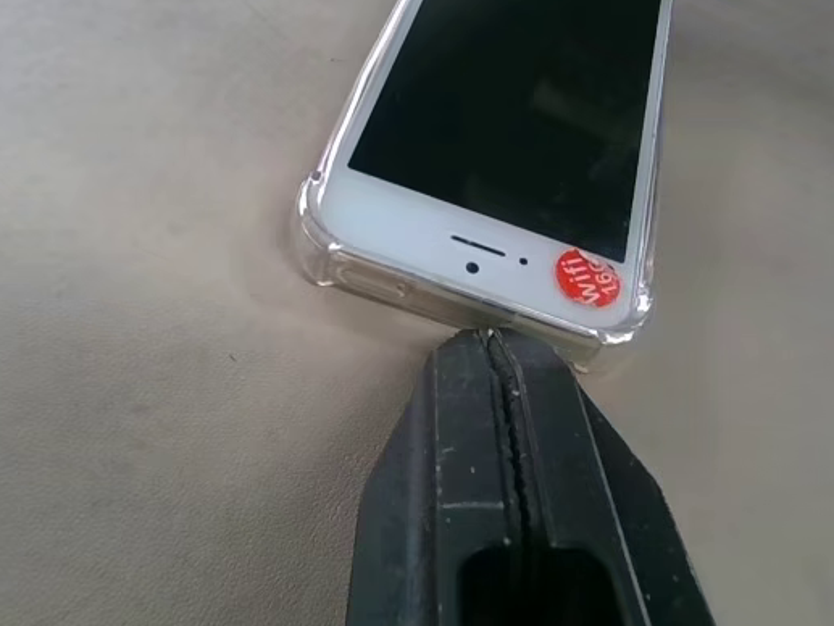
- For a two-finger grasp, how wide is the small red round sticker?
- 12 mm
- What distance is the small red round sticker from the camera at?
- 106 mm
